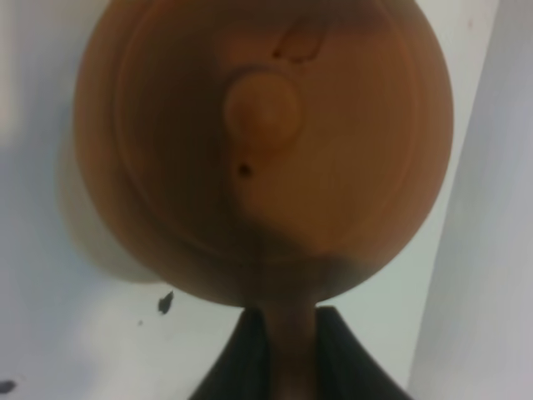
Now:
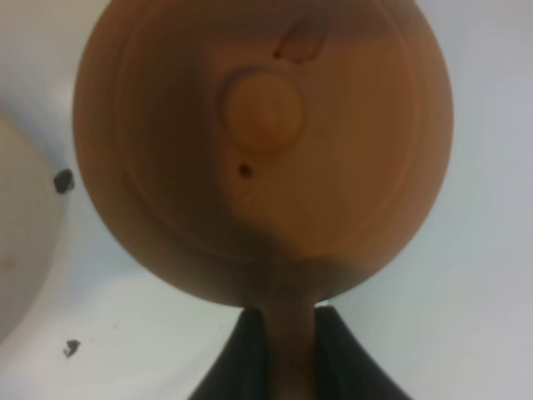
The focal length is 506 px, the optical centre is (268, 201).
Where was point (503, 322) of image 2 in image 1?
out of view
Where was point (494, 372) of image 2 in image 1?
out of view
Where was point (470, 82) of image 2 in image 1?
out of view
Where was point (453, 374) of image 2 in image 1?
out of view
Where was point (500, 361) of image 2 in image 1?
out of view
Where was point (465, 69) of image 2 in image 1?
out of view
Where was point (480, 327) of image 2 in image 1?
out of view
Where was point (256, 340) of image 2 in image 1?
on the gripper
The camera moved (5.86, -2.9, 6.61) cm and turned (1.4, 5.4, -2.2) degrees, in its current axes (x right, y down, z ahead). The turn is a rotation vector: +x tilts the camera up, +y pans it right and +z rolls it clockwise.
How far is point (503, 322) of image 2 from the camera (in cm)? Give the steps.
In image 1: out of view, so can't triangulate
Depth ≈ 37.0 cm
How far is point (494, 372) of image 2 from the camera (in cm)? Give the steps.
In image 1: out of view, so can't triangulate
Depth ≈ 38.5 cm
